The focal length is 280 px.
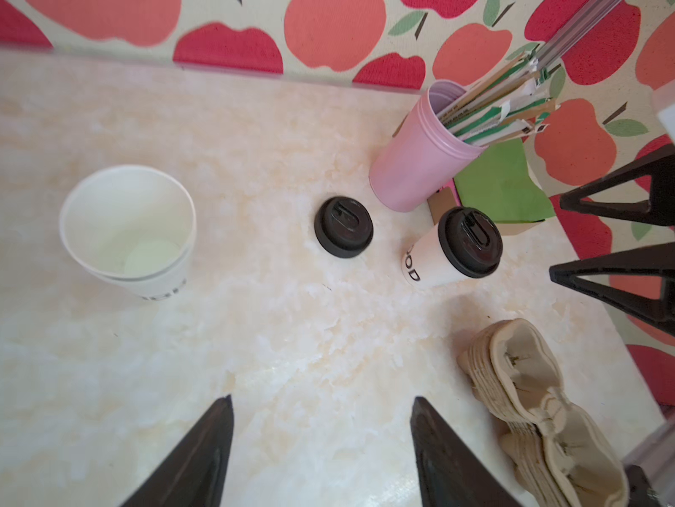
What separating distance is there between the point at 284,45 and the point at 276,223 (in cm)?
30.1

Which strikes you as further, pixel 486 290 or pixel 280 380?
pixel 486 290

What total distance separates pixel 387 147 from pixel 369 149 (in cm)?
7.9

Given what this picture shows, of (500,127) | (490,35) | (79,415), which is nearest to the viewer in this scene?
(79,415)

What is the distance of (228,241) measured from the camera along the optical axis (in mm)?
359

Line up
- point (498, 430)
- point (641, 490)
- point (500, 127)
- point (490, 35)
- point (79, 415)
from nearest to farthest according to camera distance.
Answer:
point (79, 415)
point (500, 127)
point (498, 430)
point (641, 490)
point (490, 35)

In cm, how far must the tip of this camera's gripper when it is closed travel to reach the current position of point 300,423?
26.2

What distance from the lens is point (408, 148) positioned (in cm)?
39.6

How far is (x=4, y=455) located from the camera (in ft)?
0.734

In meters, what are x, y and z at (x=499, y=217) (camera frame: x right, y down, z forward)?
(0.283, -0.060, 0.515)

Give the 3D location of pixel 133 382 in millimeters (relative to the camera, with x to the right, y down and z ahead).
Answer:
(-203, 120, 273)

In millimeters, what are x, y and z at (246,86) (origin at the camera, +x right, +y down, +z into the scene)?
(-152, -258, 456)

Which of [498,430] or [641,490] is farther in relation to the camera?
[641,490]

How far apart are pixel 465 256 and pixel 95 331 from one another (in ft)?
1.336

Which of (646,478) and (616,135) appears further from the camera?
(616,135)

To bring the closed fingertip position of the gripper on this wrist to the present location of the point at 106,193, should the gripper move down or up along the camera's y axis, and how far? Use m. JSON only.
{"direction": "up", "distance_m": 0.095}

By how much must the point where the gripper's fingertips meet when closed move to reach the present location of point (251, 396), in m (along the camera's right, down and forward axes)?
(-0.091, 0.099, 0.215)

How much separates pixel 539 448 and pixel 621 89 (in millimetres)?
674

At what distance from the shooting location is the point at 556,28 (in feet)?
2.083

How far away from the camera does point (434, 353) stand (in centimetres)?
42.0

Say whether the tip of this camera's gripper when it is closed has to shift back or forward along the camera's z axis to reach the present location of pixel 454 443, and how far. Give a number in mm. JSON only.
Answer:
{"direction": "back", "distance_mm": 22}

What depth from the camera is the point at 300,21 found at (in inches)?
17.54

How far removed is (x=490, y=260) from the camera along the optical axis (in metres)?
0.350

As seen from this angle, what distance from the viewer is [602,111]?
63.2cm

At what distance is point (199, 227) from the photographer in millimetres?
350

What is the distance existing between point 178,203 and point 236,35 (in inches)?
13.34

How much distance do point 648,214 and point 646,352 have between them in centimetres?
58.4
